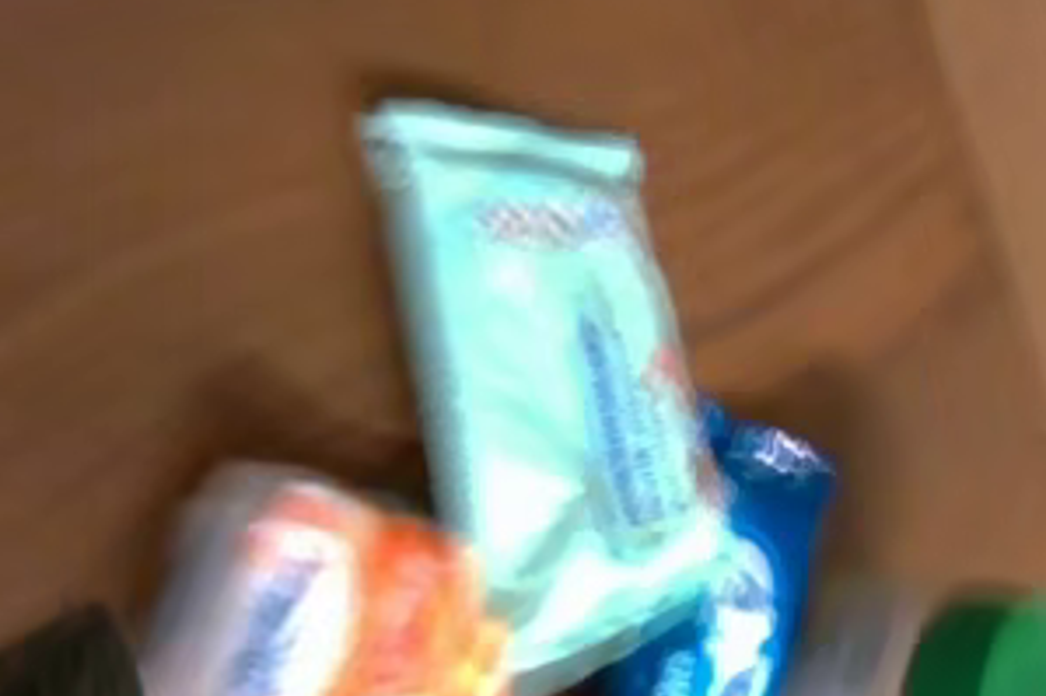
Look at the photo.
If the image were wrongly displayed as its mirror image, which way would one look from the Oreo packet located at 690,687 to find the small orange-white packet located at 327,680, right or left? Answer: Right
From the camera's view, to catch the wipes packet located at 575,480 before it topples sideways into the small orange-white packet located at 327,680, put the support on its right or left side? Answer: Left
If one arm comes in from the left edge of the photo and another from the right, which arm is nearer to the Oreo packet located at 690,687, right or left? Answer: Right
